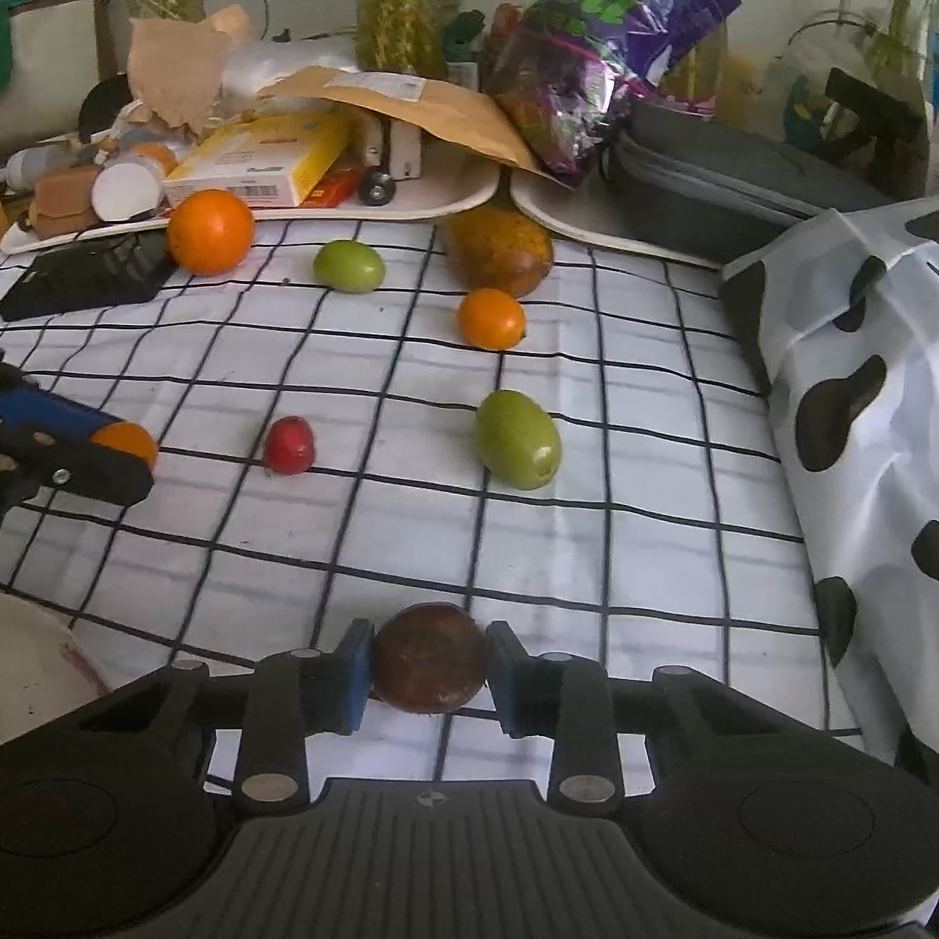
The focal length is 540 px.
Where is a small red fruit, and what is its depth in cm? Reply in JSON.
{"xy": [290, 448], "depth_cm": 19.2}
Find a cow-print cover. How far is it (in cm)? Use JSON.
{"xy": [876, 324], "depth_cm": 16.7}
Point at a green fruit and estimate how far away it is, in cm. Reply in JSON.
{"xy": [518, 441], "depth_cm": 18.5}
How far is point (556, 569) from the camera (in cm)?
18.0
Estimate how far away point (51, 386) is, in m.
0.238
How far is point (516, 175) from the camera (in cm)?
31.2
